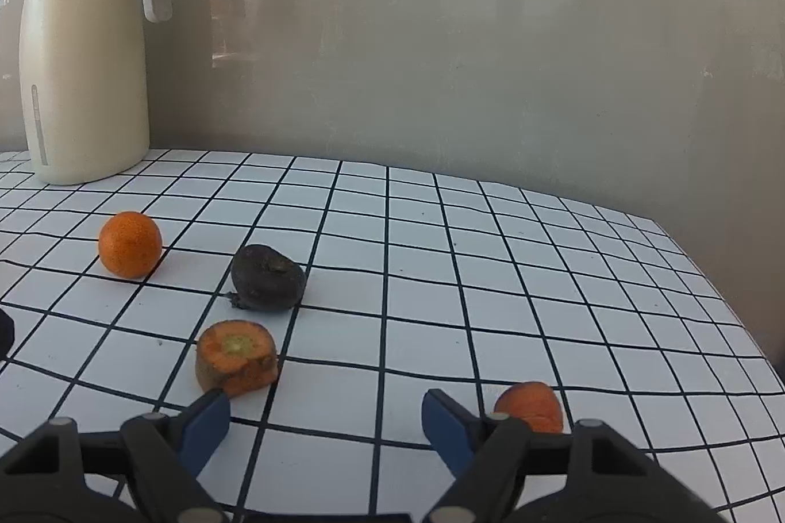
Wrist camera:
Question: If x increases rightward in the image, is the image x of the dark wrinkled fruit @ (269,282) minus the image x of the tall cream thermos jug @ (81,30) negative or positive?
(a) negative
(b) positive
Answer: b

Question: Splitting the picture with one vertical line so the dark wrinkled fruit @ (269,282) and the tall cream thermos jug @ (81,30) land on different sides, which side gets the dark wrinkled fruit @ (269,282): right or left?
(a) left
(b) right
Answer: b

Question: If your eyes travel down the frame, which of the dark wrinkled fruit @ (269,282) or the tall cream thermos jug @ (81,30) is the final one they meet?
(a) the tall cream thermos jug
(b) the dark wrinkled fruit
Answer: b

Question: If the camera pans right, will the small orange @ (129,238) drift toward the middle of the frame?
(a) no
(b) yes
Answer: a

Question: Would shoving the small orange @ (129,238) rightward bring it closer to the middle of the picture?
(a) yes
(b) no
Answer: a

